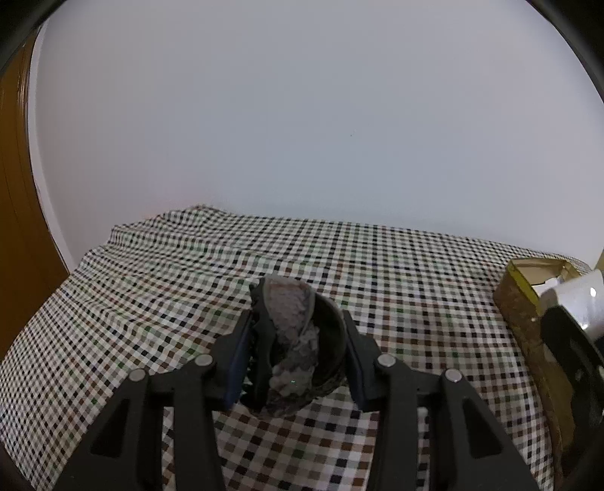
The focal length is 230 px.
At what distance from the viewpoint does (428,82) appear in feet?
0.69

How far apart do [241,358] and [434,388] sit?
0.07 m

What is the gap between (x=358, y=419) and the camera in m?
0.12

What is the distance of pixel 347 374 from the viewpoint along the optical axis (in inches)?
3.35

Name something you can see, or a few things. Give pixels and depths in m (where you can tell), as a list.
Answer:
- cup (578, 302)
- box (525, 314)
- checkered cloth (189, 283): 0.238 m

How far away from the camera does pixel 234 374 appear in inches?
2.81

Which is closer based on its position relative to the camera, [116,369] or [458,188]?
[116,369]

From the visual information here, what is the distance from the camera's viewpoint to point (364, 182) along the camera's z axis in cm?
32.5

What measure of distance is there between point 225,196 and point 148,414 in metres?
0.38

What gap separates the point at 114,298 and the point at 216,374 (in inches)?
9.64

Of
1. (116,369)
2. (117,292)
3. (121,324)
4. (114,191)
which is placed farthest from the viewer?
(114,191)

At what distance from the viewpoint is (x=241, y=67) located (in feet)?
0.85

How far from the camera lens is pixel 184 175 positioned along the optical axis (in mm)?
384

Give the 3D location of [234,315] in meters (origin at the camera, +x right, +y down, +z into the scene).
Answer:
(-0.056, 0.053, 0.200)

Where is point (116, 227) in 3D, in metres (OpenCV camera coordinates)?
(-0.345, -0.057, 0.345)

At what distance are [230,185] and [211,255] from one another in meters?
0.15

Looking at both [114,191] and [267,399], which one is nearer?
[267,399]

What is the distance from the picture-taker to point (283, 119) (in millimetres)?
301
